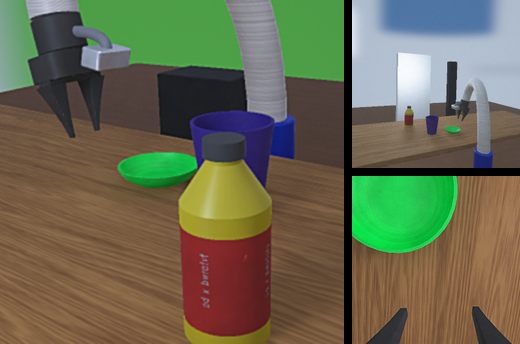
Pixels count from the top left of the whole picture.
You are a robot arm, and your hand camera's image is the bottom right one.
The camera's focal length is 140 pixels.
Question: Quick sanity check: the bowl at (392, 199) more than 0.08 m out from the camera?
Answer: yep

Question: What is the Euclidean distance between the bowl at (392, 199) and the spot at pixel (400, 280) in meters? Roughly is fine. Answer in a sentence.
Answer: That's roughly 0.08 m.

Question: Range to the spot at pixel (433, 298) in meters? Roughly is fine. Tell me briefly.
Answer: 0.16 m or so.

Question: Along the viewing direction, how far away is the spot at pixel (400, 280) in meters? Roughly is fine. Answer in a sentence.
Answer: The camera is 0.16 m from the spot at pixel (400, 280).

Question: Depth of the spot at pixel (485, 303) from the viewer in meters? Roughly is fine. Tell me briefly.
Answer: 0.16 m or so.

